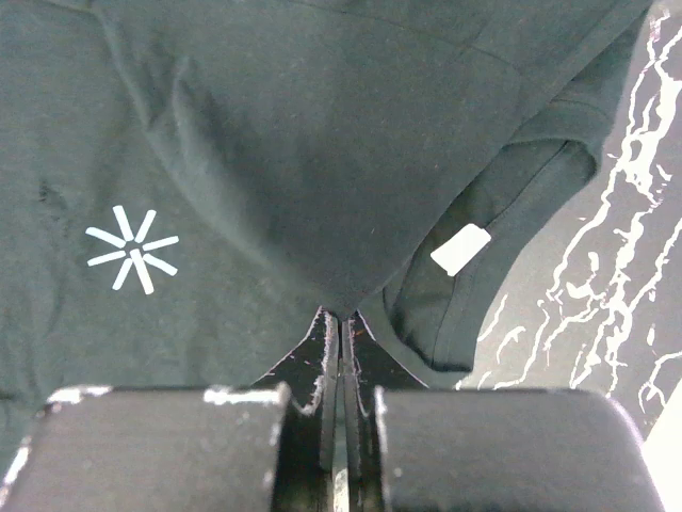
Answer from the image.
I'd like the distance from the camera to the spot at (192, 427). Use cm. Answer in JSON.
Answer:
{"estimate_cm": 3.2}
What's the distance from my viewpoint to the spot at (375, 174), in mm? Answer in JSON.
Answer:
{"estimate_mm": 226}
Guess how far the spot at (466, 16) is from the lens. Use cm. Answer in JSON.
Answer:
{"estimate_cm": 20.8}
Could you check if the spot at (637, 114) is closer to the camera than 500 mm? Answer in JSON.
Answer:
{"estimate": true}
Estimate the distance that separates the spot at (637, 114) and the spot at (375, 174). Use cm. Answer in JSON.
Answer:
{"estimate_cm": 15.6}
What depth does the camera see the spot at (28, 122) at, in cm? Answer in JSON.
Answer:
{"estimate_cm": 22.6}
